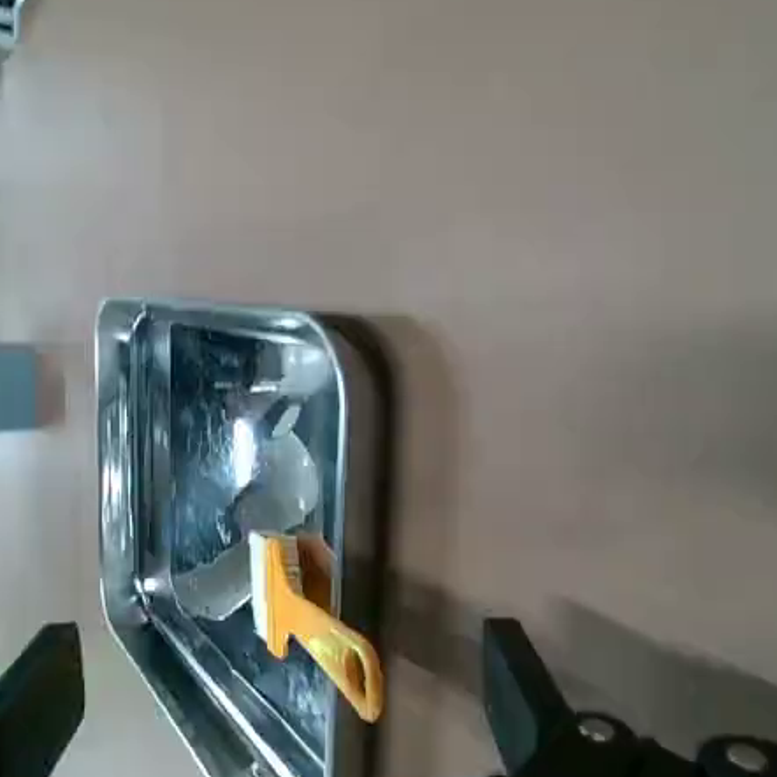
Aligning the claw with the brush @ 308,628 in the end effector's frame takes 0.3 centimetres to the right and 2.8 centimetres down.
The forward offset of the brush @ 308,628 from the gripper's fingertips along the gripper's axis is 5.5 centimetres.
